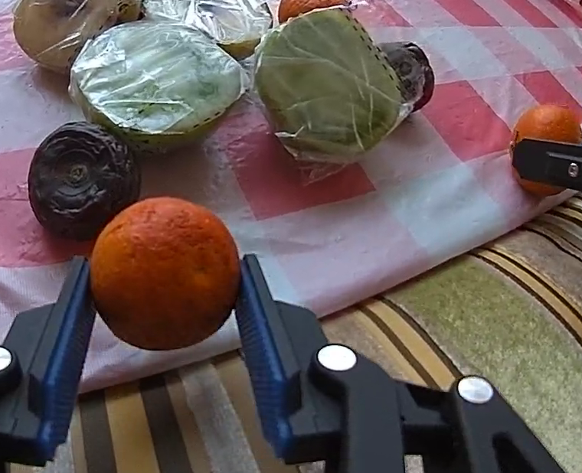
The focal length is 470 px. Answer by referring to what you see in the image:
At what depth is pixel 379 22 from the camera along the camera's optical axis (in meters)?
0.281

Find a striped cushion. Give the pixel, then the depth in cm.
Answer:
(476, 340), 15.0 cm

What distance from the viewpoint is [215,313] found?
104 mm

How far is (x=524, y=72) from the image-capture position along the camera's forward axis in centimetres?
30.1

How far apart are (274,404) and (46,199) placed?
101mm

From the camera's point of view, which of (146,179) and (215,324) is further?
(146,179)

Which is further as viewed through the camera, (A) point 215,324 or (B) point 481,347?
(B) point 481,347

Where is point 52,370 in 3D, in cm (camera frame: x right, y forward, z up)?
(-3.9, 7.1, -2.4)

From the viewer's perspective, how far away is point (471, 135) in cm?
23.6

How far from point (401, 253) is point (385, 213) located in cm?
1.9

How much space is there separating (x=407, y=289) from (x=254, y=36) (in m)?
0.124

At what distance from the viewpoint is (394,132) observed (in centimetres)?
22.1

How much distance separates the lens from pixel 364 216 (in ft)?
0.611

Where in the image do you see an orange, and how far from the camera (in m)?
(164,272), 0.097 m

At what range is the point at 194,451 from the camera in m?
0.121

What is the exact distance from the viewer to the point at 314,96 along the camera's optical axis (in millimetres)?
173

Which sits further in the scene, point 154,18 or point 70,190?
point 154,18

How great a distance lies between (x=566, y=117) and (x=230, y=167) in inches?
6.60

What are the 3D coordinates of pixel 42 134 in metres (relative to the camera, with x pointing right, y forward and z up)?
(-0.099, 0.168, 0.040)
